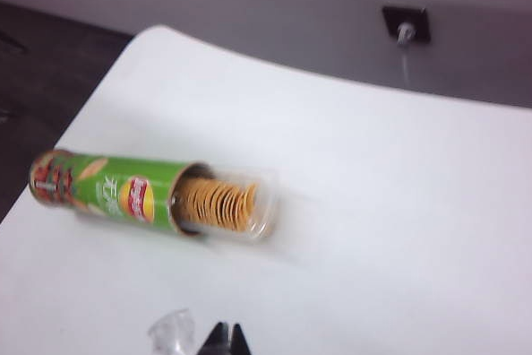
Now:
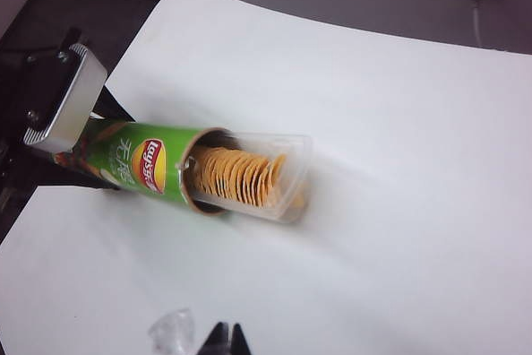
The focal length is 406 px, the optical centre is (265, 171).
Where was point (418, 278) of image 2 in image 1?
[374, 278]
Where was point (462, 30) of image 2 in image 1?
[393, 72]
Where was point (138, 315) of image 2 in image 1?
[123, 332]
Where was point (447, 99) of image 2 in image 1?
[389, 135]
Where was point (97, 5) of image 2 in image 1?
[38, 34]
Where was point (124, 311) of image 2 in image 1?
[107, 330]
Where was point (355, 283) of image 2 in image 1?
[323, 286]
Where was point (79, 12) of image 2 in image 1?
[18, 40]
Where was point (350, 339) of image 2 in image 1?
[322, 332]
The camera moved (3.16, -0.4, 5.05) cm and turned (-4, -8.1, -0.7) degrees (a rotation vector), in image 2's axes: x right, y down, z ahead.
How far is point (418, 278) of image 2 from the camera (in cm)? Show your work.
Match in image 1: (374, 278)
Lens distortion: small
With the camera's turn undone = (374, 278) rotated by (4, 8.1, 0.7) degrees = (435, 254)
Parallax in y = 254 − 278 = -24 px
Pixels from centre = 254 − 171 = 83 px
Depth = (focal length × move down − pixels from centre × move ahead) / parallax = (406 × (-0.4) − 83 × 5.05) / (-24) = (-162.4 − 419.15) / (-24) = -581.55 / (-24) = 24.2 cm
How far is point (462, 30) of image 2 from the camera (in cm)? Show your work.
Match in image 1: (393, 72)
Lens distortion: small
With the camera's turn undone = (393, 72) rotated by (4, 8.1, 0.7) degrees = (464, 37)
Parallax in y = 37 − 30 = 7 px, too small to triangulate
Depth ≈ 78.6 cm
